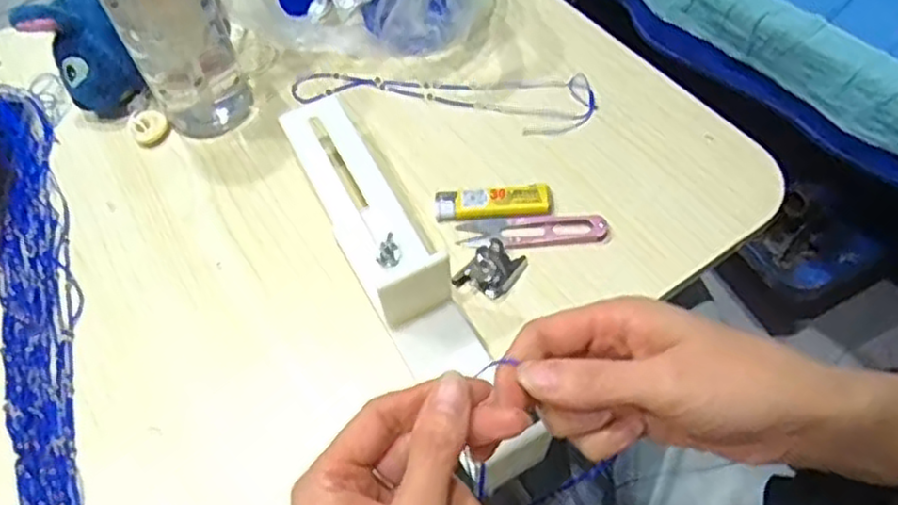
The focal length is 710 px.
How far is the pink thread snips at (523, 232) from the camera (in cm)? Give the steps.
Endpoints: (457, 241), (609, 231)
Real size ≈ 10.6 cm
Size in the image = √((609 − 457)² + (241 − 231)²) = 152 px
Distance from the camera = focal length × real size / size in the image = 710 × 10.6 / 152 = 49.5 cm
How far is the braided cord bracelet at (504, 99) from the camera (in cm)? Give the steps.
Endpoints: (299, 102), (597, 104)
Real size ≈ 24.1 cm
Size in the image = √((597 − 299)² + (104 − 102)²) = 298 px
Distance from the camera = focal length × real size / size in the image = 710 × 24.1 / 298 = 57.4 cm
